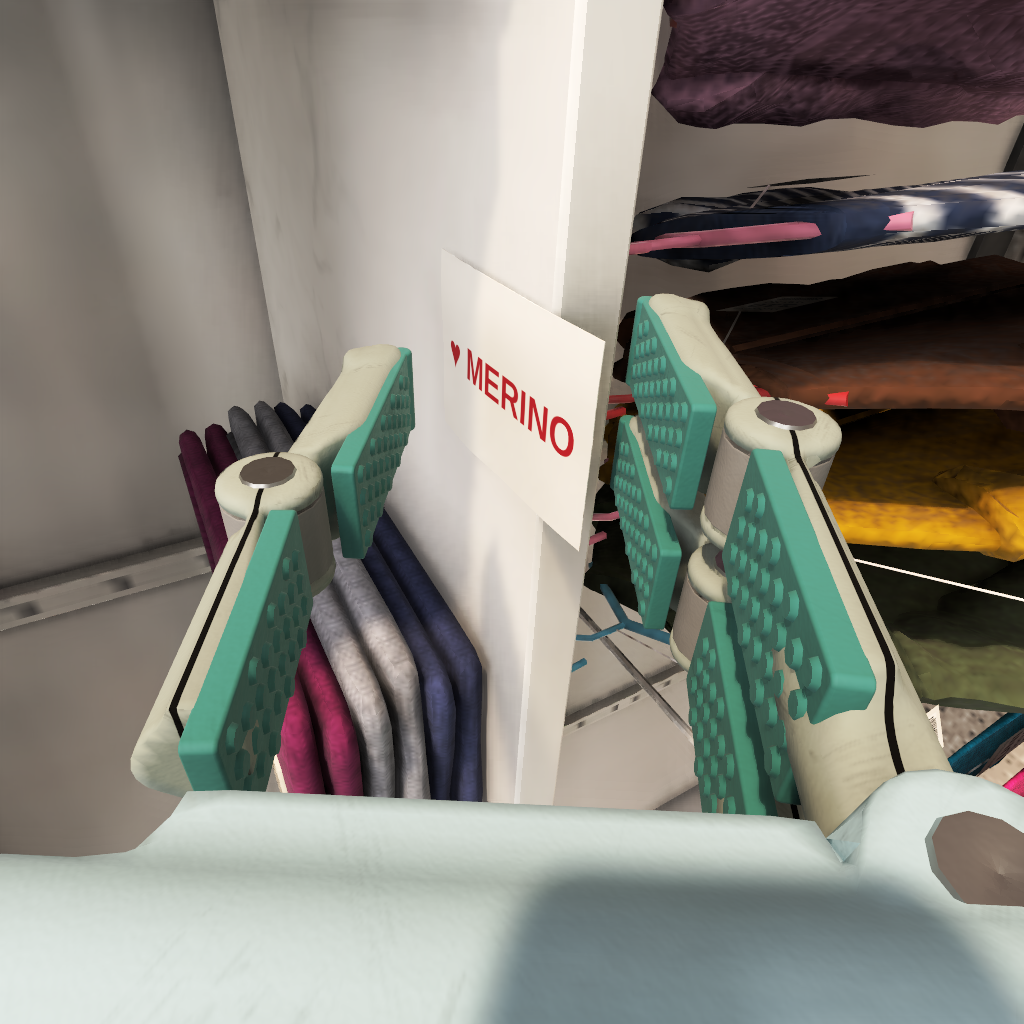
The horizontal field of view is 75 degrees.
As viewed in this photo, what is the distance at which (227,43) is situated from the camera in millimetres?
320

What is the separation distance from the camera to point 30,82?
0.318 m

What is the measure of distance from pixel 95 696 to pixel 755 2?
58.8cm

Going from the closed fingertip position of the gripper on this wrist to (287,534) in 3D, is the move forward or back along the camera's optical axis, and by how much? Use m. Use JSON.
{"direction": "back", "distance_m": 0.043}

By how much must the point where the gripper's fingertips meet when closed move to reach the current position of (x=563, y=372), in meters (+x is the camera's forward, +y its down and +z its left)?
(0.008, -0.013, -0.010)

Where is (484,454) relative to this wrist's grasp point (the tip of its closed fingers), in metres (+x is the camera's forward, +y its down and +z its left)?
(0.052, 0.000, 0.008)

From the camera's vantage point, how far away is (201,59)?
0.345m

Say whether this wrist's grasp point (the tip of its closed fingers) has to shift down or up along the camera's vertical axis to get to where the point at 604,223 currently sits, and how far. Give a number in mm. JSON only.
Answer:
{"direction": "up", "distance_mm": 40}

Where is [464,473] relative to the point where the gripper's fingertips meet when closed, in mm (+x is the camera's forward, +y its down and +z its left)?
(70, 4, 15)

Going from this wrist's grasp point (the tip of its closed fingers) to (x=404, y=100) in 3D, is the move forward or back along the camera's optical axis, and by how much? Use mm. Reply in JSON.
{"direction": "forward", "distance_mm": 40}

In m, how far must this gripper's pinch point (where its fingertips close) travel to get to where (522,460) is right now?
0.034

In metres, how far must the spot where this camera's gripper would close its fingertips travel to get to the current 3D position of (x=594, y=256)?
0.039

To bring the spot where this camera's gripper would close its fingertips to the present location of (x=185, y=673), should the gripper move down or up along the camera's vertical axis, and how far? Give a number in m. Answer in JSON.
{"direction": "down", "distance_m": 0.032}

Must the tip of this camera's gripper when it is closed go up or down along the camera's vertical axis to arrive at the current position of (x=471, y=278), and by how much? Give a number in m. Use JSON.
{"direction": "up", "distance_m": 0.041}

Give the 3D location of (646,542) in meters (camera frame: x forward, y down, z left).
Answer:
(0.115, 0.005, -0.023)

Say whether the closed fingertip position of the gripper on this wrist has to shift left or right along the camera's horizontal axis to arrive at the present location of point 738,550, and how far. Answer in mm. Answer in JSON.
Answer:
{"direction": "right", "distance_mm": 28}

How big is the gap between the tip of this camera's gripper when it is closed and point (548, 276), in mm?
33

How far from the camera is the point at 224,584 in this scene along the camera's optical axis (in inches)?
3.09

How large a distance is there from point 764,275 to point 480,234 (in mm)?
565

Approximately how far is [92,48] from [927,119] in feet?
1.681
